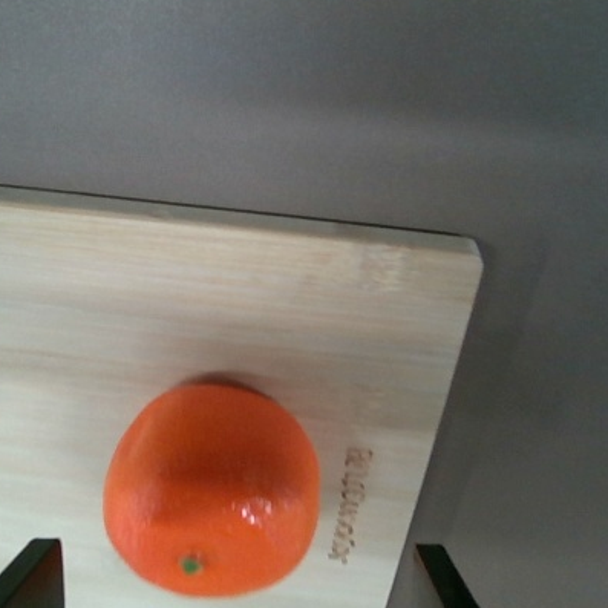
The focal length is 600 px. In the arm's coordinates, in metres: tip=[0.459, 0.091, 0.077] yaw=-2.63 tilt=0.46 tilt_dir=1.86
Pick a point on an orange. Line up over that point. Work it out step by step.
Orange: pixel (212, 486)
Going straight down, the gripper lands at: (249, 520)
Error right in the image ≈ -0.012 m
Error up in the image ≈ 0.010 m
Image right, in the arm's axes = (cos(yaw), sin(yaw)) = (cos(-2.63), sin(-2.63)) = (-0.872, -0.490)
Image up, in the arm's axes = (-sin(yaw), cos(yaw)) = (0.490, -0.872)
Move = error right × image right + error up × image up = -0.012 × (-0.872, -0.490) + 0.010 × (0.490, -0.872) = (0.015, -0.003) m
New position = tip + move = (0.459, 0.091) + (0.015, -0.003) = (0.474, 0.088) m
Distance to move = √(0.015² + (-0.003)²) = 0.015 m
Lined up to begin with (within 0.02 m)? 0.015 < 0.02, so yes
